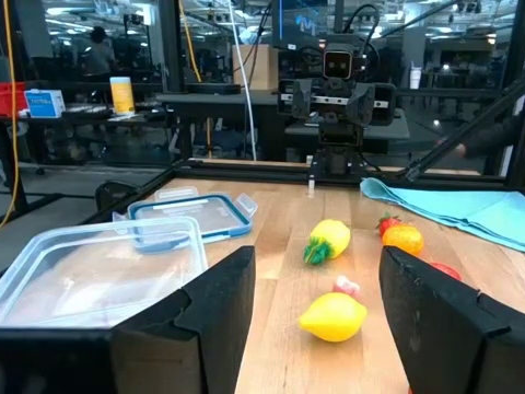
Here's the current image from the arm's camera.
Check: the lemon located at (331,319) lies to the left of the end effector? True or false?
false

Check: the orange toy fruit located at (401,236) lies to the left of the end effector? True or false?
false

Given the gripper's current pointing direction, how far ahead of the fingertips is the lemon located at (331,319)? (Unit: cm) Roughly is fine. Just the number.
16

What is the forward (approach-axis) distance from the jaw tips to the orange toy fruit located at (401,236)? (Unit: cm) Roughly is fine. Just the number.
33

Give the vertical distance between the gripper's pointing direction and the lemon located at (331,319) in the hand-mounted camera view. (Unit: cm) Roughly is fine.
15 down

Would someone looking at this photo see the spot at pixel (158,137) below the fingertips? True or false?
false

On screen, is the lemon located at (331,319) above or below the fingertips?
below

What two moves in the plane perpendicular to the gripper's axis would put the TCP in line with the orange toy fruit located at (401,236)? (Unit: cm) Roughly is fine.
14 right; 15 down

